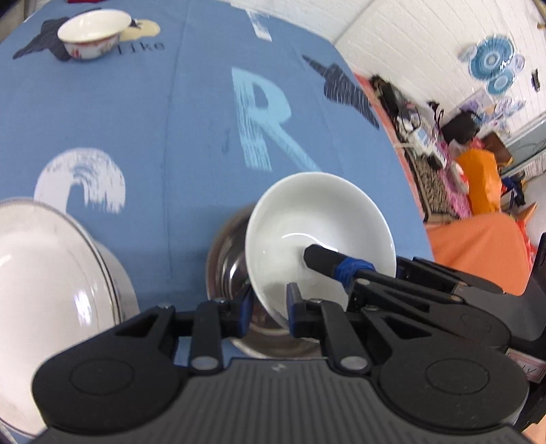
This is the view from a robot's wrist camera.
i need the depth for the spot at 222,316
Tell me briefly. Estimated at 9.8 centimetres.
i need the depth for the spot at 483,176
Tell me briefly. Estimated at 87.7 centimetres.
i need the depth for the spot at 83,161
Tell me briefly. Estimated at 19.2 centimetres.
i need the depth for the spot at 167,55
Tell me briefly. Estimated at 29.7 centimetres.
i need the depth for the spot at 235,162
Tell me briefly. Estimated at 28.4 centimetres.
i need the depth for the spot at 99,67
Tell me briefly. Estimated at 23.2 centimetres.
